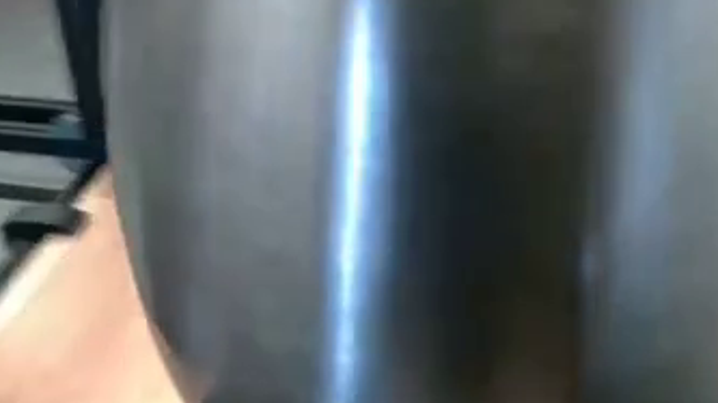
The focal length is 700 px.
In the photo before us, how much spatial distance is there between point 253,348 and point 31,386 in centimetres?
37.9

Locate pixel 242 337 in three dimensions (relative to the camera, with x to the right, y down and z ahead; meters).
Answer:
(-0.010, 0.012, 0.060)

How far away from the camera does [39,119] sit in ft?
2.085

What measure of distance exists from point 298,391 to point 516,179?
0.084 feet

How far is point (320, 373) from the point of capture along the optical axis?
5.7 cm

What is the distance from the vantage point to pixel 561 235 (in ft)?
0.167

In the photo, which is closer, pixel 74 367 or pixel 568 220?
pixel 568 220

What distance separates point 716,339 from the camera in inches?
2.25

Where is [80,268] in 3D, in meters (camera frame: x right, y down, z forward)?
(-0.191, 0.046, 0.477)

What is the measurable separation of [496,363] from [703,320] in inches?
0.68

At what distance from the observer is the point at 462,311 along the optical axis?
0.173 feet

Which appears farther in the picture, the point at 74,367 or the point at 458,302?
the point at 74,367

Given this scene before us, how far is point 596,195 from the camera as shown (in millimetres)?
50

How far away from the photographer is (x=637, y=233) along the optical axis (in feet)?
0.169

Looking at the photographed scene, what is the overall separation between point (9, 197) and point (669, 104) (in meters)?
0.589

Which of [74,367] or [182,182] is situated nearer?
[182,182]

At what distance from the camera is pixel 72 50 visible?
55.5cm

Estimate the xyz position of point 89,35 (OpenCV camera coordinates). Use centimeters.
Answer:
(-20.8, -12.7, 55.0)

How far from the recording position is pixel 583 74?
1.88 inches

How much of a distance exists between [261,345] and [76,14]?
1.787 ft
